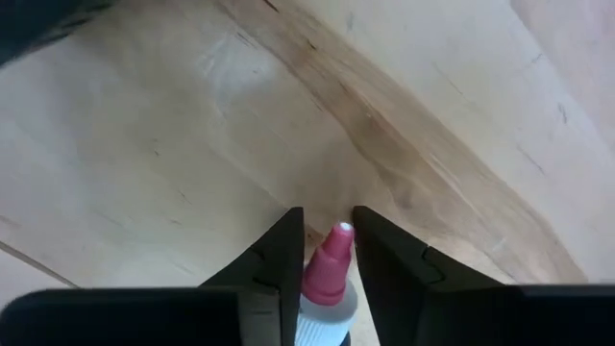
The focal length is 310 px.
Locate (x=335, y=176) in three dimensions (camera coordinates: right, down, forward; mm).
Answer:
(10, 1, 107)

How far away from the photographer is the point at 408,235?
8.1cm

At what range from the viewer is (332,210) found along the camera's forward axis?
0.11 m

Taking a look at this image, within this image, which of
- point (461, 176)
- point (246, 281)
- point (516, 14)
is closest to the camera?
point (246, 281)

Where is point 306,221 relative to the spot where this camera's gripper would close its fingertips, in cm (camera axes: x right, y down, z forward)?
(-1.1, -0.1, 0.5)

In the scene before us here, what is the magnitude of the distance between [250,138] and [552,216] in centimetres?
11.4

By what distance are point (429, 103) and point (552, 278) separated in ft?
0.32

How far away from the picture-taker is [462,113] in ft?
0.32

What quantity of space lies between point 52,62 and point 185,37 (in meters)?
0.04

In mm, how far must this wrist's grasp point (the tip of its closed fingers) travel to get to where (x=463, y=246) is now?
53

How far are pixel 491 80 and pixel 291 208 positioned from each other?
0.239 ft

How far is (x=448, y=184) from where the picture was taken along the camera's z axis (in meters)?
0.11

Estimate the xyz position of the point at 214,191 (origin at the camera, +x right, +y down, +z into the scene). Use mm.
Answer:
(-32, 7, 109)

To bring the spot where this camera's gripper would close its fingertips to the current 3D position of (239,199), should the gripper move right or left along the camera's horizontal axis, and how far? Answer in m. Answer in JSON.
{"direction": "left", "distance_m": 0.034}

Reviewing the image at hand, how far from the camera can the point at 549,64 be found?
0.09m

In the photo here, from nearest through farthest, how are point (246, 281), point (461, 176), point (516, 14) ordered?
point (246, 281) < point (516, 14) < point (461, 176)

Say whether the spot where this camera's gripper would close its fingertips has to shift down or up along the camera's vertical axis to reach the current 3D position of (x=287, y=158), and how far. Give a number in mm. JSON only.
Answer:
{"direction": "up", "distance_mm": 23}

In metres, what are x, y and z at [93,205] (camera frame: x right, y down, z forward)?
(-0.075, 0.012, 0.110)

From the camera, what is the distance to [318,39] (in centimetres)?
8.8

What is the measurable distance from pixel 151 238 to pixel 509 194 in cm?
13.2

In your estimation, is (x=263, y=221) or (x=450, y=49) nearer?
(x=450, y=49)

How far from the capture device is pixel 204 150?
103mm

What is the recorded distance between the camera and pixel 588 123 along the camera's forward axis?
10.0 cm

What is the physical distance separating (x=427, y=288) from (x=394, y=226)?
0.101 feet

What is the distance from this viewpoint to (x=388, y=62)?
0.09 m

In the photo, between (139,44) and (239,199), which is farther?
(239,199)
